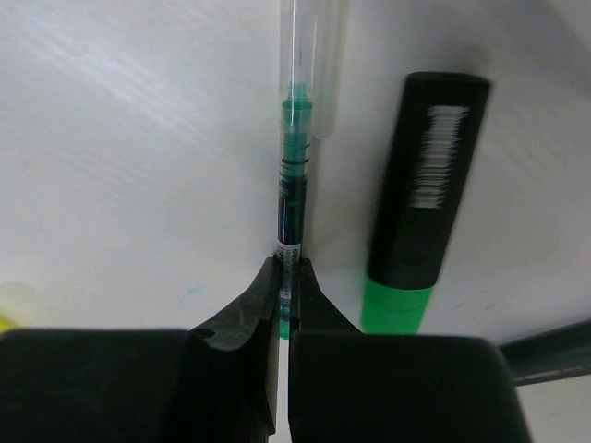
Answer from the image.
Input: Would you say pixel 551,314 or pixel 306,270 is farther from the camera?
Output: Pixel 551,314
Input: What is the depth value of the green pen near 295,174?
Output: Approx. 117 millimetres
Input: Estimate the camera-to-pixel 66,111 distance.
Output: Approx. 115 millimetres
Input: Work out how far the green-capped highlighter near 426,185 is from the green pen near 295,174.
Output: Approx. 41 millimetres
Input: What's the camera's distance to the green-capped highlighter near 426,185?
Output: Approx. 110 millimetres
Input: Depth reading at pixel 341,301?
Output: Approx. 163 millimetres
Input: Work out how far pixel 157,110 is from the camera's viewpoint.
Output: Approx. 114 millimetres
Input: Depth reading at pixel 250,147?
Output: Approx. 120 millimetres
